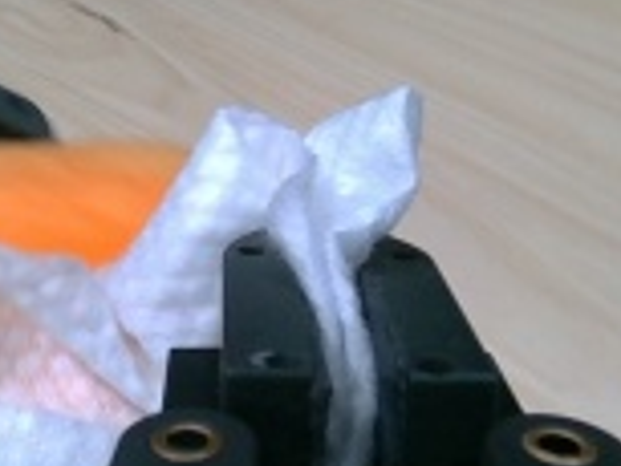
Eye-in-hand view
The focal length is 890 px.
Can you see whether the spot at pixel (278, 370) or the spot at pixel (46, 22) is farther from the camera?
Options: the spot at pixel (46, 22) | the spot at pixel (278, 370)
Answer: the spot at pixel (46, 22)
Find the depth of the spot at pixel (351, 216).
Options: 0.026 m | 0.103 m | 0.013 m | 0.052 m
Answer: 0.103 m
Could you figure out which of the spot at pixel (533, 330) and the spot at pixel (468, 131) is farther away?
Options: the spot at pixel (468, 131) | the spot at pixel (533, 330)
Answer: the spot at pixel (468, 131)
